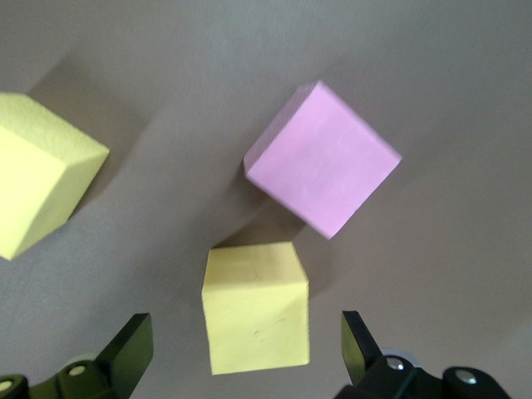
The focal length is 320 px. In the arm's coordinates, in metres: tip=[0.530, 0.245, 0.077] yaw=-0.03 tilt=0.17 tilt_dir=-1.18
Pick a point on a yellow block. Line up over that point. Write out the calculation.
Yellow block: at (255, 307)
Going straight down, the gripper lands at: (246, 295)
Error right in the image ≈ 0.004 m
Error up in the image ≈ -0.009 m
Image right, in the arm's axes = (cos(yaw), sin(yaw)) = (cos(-0.03), sin(-0.03)) = (1.000, -0.030)
Image up, in the arm's axes = (-sin(yaw), cos(yaw)) = (0.030, 1.000)
Move = error right × image right + error up × image up = 0.004 × (1.000, -0.030) + (-0.009) × (0.030, 1.000) = (0.004, -0.009) m
Goal = tip + move = (0.530, 0.245) + (0.004, -0.009) = (0.534, 0.236) m
Length of the move = √(0.004² + (-0.009)²) = 0.010 m
Already lined up (within 0.02 m)? 0.010 < 0.02, so yes
